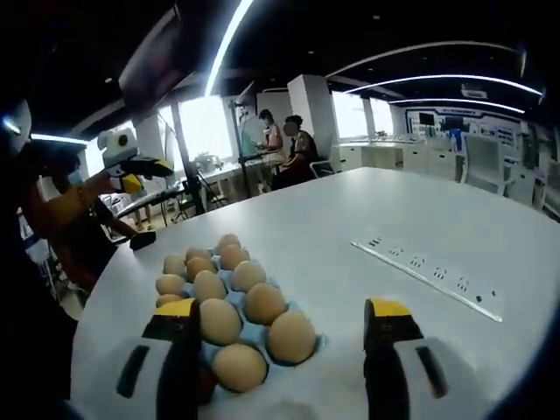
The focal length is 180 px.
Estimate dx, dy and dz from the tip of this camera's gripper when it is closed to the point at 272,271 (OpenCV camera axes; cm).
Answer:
(-2.6, 2.7, 13.2)

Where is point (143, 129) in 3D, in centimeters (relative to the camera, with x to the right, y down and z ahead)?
(-322.5, -198.0, 298.8)

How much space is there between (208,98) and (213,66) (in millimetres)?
1506

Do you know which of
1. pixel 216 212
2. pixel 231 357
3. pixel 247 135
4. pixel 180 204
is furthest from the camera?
pixel 180 204

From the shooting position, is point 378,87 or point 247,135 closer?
point 247,135

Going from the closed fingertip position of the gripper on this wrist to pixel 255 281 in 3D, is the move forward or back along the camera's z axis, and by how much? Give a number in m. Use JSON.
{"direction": "forward", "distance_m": 0.055}

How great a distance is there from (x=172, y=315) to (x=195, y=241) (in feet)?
1.164

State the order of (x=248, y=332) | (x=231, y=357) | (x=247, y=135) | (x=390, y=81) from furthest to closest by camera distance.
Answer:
(x=390, y=81)
(x=247, y=135)
(x=248, y=332)
(x=231, y=357)

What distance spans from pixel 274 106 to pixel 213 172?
9.613 feet

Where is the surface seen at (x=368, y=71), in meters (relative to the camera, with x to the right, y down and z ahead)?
(2.156, -3.612, 3.154)

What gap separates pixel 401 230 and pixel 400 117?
7300 mm

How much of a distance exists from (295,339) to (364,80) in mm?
5869

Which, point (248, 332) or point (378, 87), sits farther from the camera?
point (378, 87)

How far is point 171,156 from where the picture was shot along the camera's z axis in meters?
0.601

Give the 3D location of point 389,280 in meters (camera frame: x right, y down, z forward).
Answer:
(0.135, 0.082, 0.193)

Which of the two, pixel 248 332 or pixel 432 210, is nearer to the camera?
pixel 248 332

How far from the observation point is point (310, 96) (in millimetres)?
3465

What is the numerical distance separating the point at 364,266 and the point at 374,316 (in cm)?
17.0

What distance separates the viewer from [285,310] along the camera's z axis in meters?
0.153

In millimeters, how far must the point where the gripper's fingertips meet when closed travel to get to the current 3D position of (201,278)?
115

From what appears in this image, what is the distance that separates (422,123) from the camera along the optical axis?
347.6 centimetres

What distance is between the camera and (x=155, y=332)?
60 millimetres

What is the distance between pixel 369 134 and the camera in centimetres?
516.5

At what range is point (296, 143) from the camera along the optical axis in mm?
1929

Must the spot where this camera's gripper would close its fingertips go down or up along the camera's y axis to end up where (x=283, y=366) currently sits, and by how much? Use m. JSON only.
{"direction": "down", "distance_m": 0.055}

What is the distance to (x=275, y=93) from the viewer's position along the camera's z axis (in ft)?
13.229

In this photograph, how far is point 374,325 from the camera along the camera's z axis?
0.224ft
